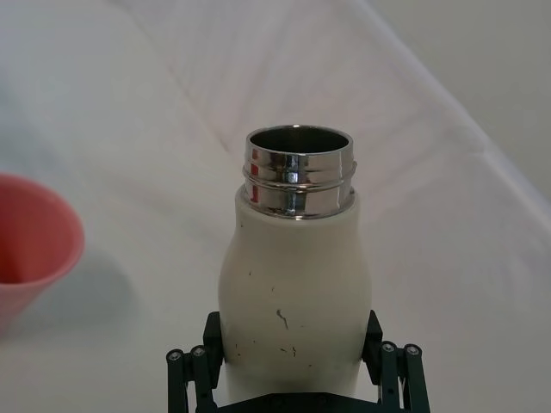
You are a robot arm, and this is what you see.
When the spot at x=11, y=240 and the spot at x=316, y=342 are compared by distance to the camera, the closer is the spot at x=316, y=342.
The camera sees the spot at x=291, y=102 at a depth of 0.503 meters.
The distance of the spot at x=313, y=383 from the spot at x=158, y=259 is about 0.230 meters.
